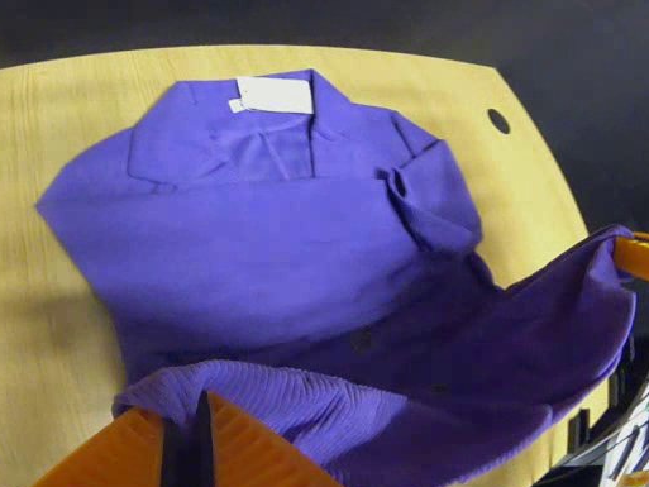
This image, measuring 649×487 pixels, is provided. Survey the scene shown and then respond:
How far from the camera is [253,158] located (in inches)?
15.34

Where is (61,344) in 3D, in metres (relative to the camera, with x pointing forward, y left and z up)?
(0.260, 0.200, -0.095)

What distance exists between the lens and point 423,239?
43.0 cm

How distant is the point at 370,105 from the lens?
1.658 ft

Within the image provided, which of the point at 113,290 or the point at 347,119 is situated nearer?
the point at 113,290

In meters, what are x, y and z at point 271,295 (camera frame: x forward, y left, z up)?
(0.345, 0.045, -0.051)

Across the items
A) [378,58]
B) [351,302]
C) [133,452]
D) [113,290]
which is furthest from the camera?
[378,58]

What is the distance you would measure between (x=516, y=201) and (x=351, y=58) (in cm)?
34.0

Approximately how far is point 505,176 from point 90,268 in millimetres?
585

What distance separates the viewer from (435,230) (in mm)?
428

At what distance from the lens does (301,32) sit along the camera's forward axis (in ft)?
1.47

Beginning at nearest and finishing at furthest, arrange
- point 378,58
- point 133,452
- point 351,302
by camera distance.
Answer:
point 133,452 < point 351,302 < point 378,58

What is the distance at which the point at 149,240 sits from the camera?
315 mm

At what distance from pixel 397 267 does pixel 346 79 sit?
0.954 feet

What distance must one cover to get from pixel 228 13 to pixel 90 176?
0.812 feet

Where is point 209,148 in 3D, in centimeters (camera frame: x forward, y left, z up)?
(37.1, 10.8, 10.5)

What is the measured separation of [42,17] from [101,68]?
0.365 feet

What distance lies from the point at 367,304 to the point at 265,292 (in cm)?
10.2

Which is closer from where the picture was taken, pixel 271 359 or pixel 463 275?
pixel 271 359

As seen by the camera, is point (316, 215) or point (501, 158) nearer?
point (316, 215)

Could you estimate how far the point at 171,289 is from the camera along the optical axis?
31.0cm

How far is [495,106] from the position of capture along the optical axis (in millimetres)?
662

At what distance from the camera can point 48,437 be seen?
228 mm
